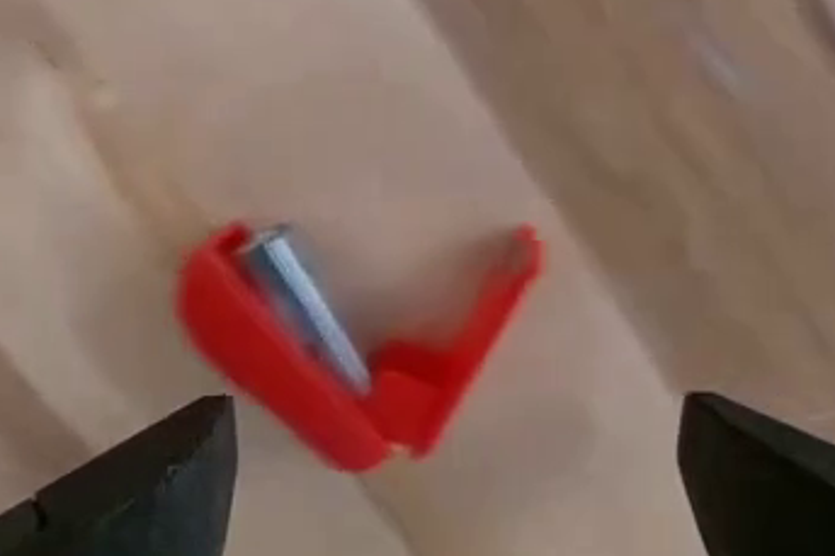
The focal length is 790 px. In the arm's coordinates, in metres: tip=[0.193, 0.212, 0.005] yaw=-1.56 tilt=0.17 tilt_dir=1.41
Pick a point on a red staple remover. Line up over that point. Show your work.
Red staple remover: pixel (358, 421)
Where the gripper would land: (470, 419)
Gap right in the image ≈ -0.015 m
Gap up in the image ≈ -0.001 m
Image right, in the arm's axes = (cos(yaw), sin(yaw)) = (cos(-1.56), sin(-1.56)) = (0.011, -1.000)
Image up, in the arm's axes = (-sin(yaw), cos(yaw)) = (1.000, 0.011)
Move = gap right × image right + gap up × image up = -0.015 × (0.011, -1.000) + (-0.001) × (1.000, 0.011) = (-0.001, 0.015) m
Target = tip + move = (0.193, 0.212) + (-0.001, 0.015) = (0.192, 0.227) m
Distance to move = √((-0.001)² + 0.015²) = 0.015 m
Lined up already (within 0.02 m)? 0.015 < 0.02, so yes
